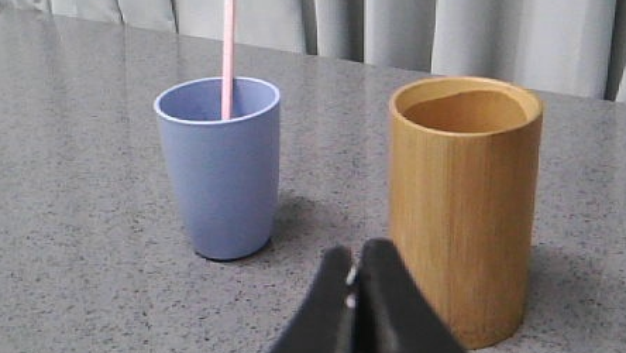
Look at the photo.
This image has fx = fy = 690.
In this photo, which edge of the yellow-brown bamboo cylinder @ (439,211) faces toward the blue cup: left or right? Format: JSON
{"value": "left"}

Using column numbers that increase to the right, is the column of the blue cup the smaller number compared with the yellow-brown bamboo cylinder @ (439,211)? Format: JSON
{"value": "yes"}

